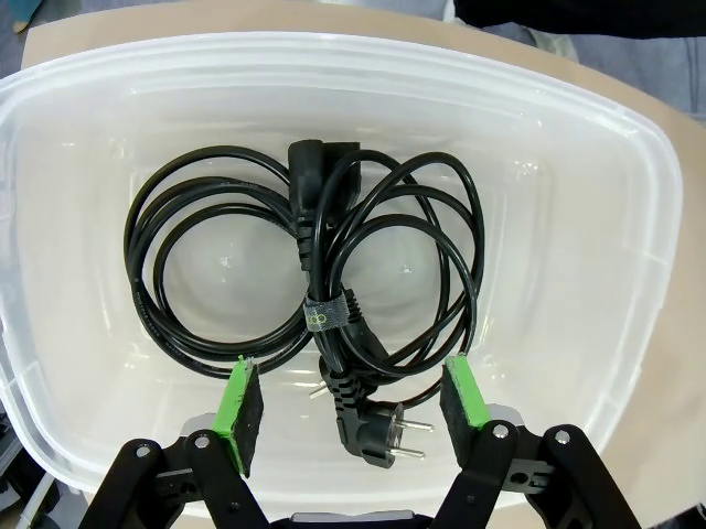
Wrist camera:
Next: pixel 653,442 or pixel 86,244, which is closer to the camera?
Pixel 86,244 is nearer the lens.
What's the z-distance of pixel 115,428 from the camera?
Maybe 20.0 cm.
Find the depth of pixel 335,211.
Pixel 335,211 sits about 18.8 cm away.
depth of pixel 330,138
21.7 cm.
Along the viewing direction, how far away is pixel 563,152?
The depth is 20.0 cm.
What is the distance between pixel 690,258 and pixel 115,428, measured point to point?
Straight line: 49.2 cm.
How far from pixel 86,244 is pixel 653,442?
It comes to 60.9 cm.
